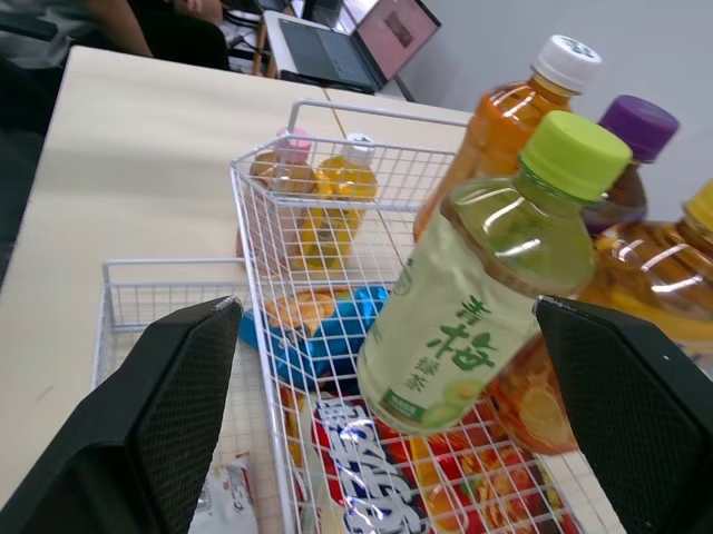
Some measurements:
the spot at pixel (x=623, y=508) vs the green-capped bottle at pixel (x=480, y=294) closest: spot at pixel (x=623, y=508)
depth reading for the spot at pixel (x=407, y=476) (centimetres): 25.3
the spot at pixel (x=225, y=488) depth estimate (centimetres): 26.3
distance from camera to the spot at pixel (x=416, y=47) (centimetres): 108.0
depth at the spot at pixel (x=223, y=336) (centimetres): 9.0
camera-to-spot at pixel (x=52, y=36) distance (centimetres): 81.6
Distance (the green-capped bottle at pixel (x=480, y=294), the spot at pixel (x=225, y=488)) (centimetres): 20.9
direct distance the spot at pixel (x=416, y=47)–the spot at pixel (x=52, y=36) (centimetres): 77.7
